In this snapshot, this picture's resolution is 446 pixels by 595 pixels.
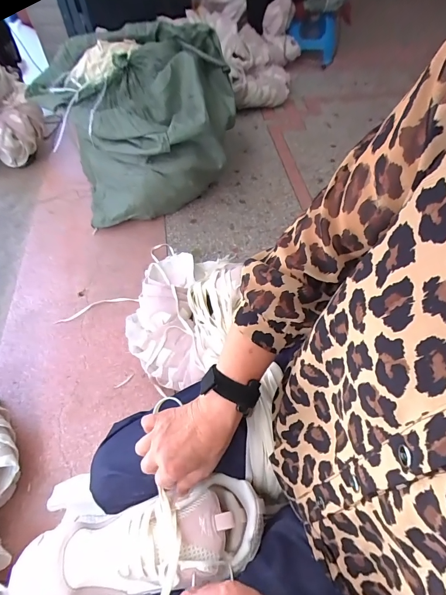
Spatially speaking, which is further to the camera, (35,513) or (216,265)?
(216,265)

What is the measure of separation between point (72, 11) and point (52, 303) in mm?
1275

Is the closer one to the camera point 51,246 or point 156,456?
point 156,456

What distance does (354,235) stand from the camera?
0.264m

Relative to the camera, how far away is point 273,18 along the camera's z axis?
2082 mm

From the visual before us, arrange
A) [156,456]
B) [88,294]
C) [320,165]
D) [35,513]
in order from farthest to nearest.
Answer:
[320,165]
[88,294]
[35,513]
[156,456]

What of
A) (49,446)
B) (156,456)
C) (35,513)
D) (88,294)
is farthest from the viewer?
(88,294)

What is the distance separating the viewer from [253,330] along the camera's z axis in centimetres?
32.5

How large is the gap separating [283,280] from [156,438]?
0.716ft

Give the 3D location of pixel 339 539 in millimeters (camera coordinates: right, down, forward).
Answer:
(102, 211, 285)

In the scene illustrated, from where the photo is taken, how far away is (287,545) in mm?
359

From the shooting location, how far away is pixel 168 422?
1.179ft

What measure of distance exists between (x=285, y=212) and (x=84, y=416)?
1038mm

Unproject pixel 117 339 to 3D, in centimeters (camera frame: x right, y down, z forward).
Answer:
(-31.2, 12.3, 96.4)

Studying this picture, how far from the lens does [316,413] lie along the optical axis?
1.030ft

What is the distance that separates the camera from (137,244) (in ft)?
3.842

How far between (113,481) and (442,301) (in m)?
0.409

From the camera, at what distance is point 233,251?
1177 mm

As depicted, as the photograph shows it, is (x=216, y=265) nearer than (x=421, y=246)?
No

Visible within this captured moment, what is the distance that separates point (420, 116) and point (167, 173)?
3.249 ft

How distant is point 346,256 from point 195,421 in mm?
224

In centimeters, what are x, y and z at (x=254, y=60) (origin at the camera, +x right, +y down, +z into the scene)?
(17.3, -131.0, 180.9)

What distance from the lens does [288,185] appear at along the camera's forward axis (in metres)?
1.405
